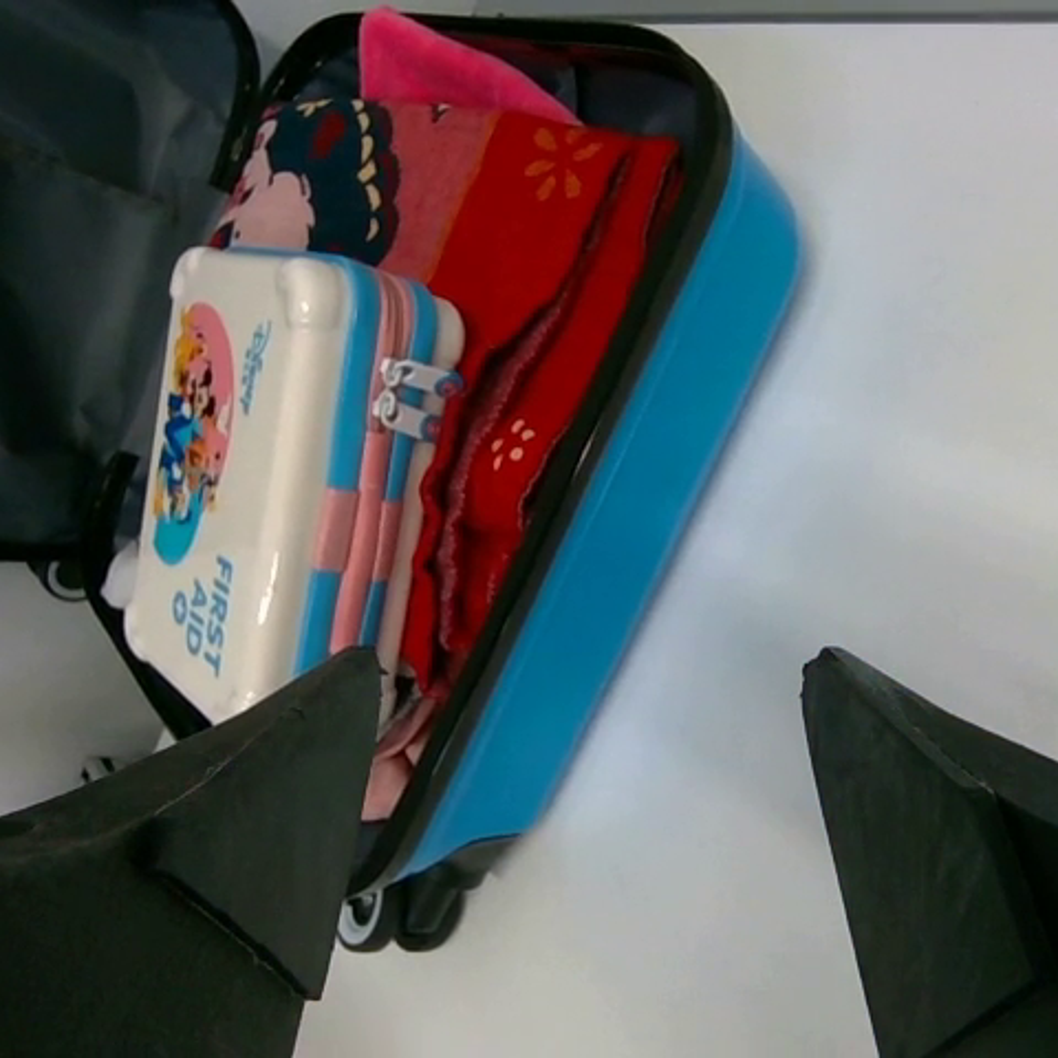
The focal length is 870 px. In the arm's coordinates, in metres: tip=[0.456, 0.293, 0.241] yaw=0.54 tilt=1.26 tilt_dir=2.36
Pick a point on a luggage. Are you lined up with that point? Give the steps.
Luggage: at (631, 461)
Spot straight below the gripper: (977, 749)
Offset right in the picture ≈ -0.104 m
Offset up in the picture ≈ 0.120 m
Picture right, in the arm's axes = (cos(yaw), sin(yaw)) = (cos(0.54), sin(0.54)) = (0.858, 0.514)
Picture up, in the arm's axes = (-sin(yaw), cos(yaw)) = (-0.514, 0.858)
Move = offset right * picture right + offset up * picture up = -0.104 * (0.858, 0.514) + 0.120 * (-0.514, 0.858) = (-0.151, 0.050) m
Goal = tip + move = (0.456, 0.293) + (-0.151, 0.050) = (0.305, 0.343) m
Distance to move = sqrt((-0.151)^2 + 0.050^2) = 0.159 m
Lined up (within 0.02 m)? 0.159 >= 0.02, so no
